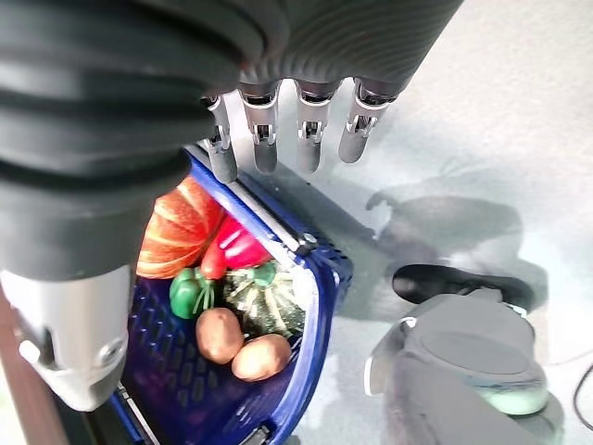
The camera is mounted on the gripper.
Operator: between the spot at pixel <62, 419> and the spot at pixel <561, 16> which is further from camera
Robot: The spot at pixel <561, 16>.
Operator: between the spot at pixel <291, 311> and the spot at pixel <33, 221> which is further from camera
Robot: The spot at pixel <291, 311>.
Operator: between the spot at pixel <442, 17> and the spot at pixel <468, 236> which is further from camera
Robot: The spot at pixel <468, 236>.
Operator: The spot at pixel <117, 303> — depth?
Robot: Approx. 68mm.
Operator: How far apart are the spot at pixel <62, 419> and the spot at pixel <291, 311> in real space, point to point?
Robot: Approx. 323mm.
